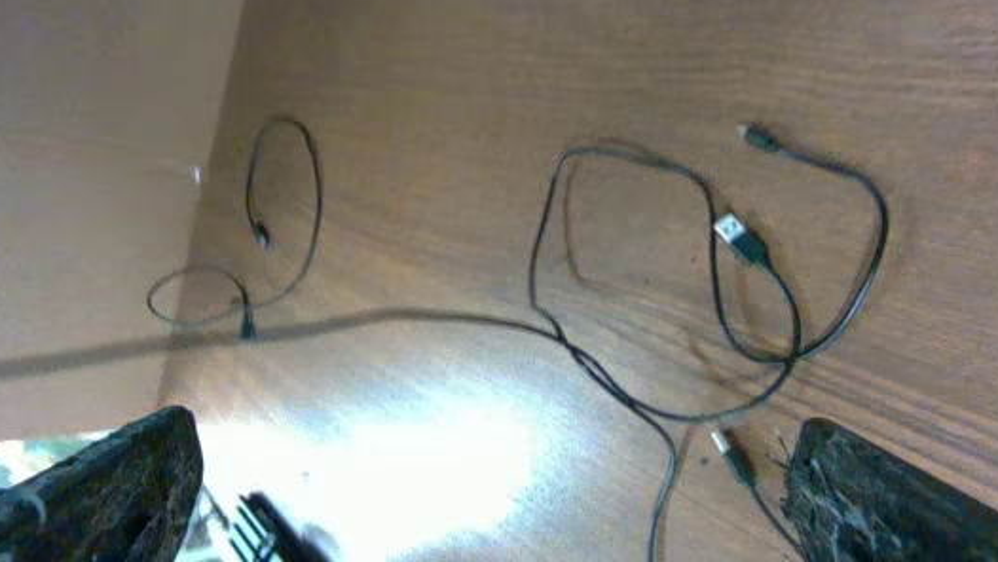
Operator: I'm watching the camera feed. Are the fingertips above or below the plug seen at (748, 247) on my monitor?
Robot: below
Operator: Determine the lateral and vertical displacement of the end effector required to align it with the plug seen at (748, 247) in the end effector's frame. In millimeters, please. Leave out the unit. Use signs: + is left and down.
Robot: (-138, 88)
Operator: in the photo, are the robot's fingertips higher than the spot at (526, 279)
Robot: no
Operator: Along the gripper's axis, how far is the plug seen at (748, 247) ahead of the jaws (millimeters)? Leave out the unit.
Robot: 239
